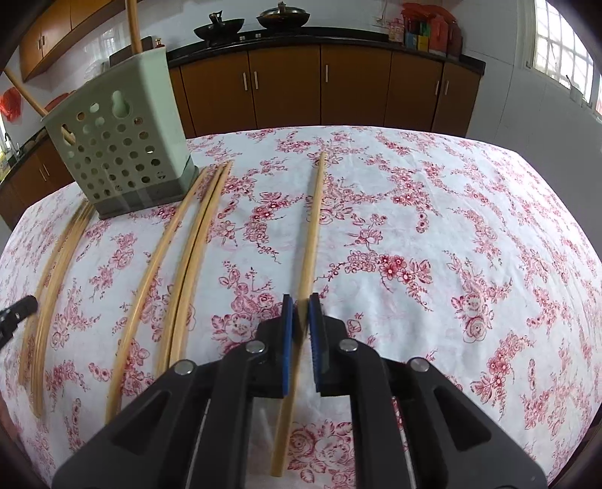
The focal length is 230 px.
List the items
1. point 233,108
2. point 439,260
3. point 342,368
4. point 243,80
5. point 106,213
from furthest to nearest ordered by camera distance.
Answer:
point 233,108
point 243,80
point 106,213
point 439,260
point 342,368

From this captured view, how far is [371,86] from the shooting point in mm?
1047

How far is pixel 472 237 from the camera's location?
16.0 centimetres

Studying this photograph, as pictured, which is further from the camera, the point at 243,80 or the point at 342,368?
the point at 243,80

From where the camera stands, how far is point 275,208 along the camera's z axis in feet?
0.60

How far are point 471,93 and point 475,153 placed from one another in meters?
1.48

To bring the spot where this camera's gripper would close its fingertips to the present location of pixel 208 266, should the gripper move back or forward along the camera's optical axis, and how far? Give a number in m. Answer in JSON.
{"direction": "forward", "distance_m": 0.019}

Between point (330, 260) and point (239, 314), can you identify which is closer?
point (239, 314)

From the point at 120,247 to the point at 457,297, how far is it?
0.27 meters

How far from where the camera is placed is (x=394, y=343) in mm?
112

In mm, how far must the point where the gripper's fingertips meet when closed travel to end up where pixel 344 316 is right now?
25

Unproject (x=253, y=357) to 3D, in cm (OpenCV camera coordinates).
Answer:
(-1.5, 3.7, 7.0)

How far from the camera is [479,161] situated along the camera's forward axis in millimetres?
252

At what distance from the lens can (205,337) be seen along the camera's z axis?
116 mm

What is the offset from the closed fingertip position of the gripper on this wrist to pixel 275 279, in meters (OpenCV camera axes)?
(-0.016, -0.015, 0.012)

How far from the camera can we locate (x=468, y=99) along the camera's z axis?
40.97 inches

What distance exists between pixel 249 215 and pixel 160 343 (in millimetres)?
114

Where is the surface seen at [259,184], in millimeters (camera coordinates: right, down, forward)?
(-37, -56, 204)

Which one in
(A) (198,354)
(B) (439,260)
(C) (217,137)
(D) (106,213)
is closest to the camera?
(A) (198,354)

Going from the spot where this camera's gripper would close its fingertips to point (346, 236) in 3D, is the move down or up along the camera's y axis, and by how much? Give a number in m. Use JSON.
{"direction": "up", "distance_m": 0.043}

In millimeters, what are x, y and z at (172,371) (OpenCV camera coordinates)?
(-42, 41, 59)

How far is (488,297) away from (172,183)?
0.901 ft

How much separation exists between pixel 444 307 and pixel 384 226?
7.6cm

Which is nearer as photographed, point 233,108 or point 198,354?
point 198,354

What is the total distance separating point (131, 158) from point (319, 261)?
18.0 cm

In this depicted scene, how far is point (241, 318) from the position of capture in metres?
0.12

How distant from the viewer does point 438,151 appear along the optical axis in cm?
25.9
